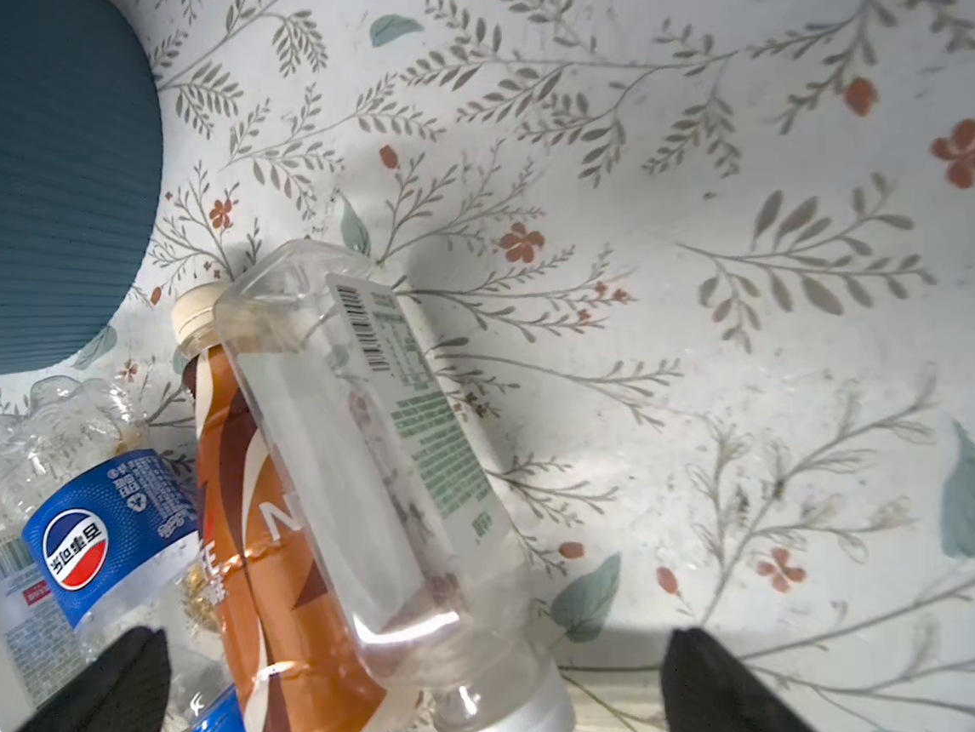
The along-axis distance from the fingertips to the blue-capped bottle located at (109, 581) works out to 88 mm.
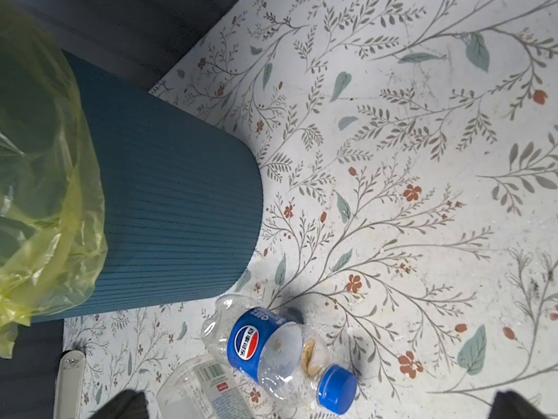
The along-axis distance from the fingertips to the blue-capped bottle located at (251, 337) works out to 166 mm.
